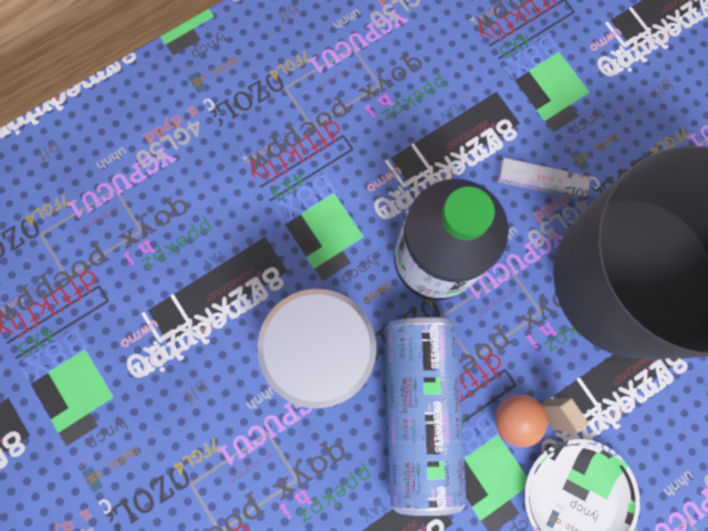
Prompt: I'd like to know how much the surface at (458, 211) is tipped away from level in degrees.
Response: 0 degrees

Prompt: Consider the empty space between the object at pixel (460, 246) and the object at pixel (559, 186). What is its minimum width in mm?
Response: 47 mm

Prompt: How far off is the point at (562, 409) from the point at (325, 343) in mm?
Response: 175 mm

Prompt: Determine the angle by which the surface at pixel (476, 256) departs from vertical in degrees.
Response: 37 degrees

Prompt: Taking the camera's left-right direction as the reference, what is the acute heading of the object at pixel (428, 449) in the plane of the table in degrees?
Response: 89 degrees

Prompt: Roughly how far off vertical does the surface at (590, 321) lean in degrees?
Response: 3 degrees

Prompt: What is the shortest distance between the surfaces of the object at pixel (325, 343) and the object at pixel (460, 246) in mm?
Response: 50 mm

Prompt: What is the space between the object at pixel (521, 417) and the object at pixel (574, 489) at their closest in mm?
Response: 11 mm

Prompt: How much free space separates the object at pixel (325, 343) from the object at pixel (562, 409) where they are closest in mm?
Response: 132 mm

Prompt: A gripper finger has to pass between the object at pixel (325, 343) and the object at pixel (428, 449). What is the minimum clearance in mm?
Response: 12 mm

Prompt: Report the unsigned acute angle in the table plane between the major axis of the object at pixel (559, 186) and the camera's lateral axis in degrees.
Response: 13 degrees

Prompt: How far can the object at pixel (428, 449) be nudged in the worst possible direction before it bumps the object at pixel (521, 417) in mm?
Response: 27 mm

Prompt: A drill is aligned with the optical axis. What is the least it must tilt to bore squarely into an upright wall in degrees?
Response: 79 degrees

